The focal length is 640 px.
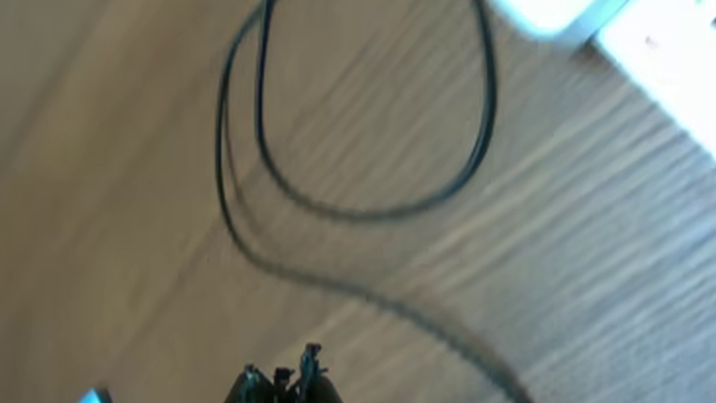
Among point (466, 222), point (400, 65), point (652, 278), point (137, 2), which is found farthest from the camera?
point (137, 2)

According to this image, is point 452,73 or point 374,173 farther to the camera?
point 374,173

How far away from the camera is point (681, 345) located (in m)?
0.28

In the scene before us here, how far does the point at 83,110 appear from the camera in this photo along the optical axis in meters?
0.57

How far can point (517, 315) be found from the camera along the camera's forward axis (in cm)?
31.8

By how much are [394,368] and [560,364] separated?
90 millimetres

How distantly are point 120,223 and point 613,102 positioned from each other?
38.9cm

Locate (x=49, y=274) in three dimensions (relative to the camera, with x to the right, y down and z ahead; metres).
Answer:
(-0.291, 0.070, 0.578)

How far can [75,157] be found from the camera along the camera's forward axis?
569 millimetres

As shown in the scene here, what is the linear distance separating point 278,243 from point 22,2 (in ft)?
1.10

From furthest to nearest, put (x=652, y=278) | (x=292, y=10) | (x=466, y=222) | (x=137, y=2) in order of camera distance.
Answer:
(x=137, y=2) > (x=292, y=10) > (x=466, y=222) > (x=652, y=278)

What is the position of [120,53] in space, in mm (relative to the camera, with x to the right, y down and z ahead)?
(-210, -130, 538)

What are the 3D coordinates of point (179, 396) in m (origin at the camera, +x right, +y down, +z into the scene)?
(-0.130, 0.141, 0.457)

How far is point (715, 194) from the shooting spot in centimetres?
27.3

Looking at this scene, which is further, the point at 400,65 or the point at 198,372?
the point at 198,372

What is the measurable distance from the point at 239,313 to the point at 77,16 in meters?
0.34

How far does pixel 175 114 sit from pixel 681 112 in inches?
13.88

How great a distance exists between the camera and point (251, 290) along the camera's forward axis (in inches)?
16.62

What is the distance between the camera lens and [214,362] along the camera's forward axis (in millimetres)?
437

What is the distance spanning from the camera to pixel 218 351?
0.44 metres

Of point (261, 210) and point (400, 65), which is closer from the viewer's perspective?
point (400, 65)

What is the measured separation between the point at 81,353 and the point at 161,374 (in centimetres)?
11.3

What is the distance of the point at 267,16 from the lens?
0.43 m
